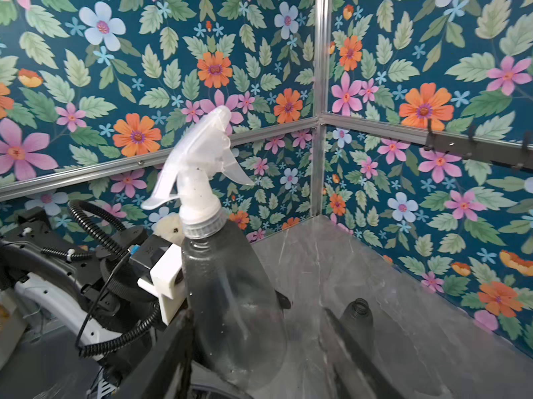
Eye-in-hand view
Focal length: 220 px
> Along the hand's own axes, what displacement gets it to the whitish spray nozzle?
3 cm left, 4 cm up, 8 cm forward
